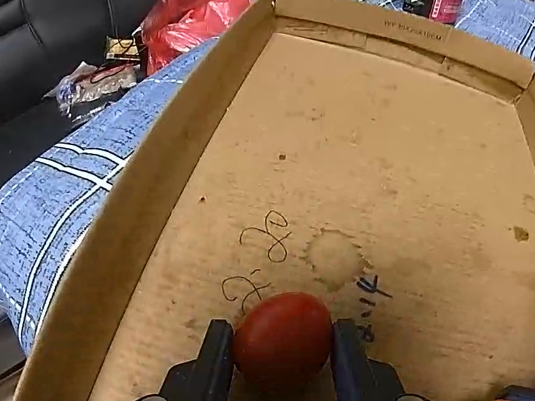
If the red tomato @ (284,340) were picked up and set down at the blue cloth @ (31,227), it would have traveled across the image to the left.
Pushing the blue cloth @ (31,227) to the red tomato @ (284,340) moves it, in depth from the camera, closer
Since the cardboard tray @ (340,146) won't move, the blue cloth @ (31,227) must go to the right in the image to meet it.
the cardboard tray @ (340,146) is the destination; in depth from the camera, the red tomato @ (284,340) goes farther
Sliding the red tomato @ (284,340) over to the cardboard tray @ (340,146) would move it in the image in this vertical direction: up.
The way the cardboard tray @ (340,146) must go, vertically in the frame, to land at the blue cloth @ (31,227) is down.
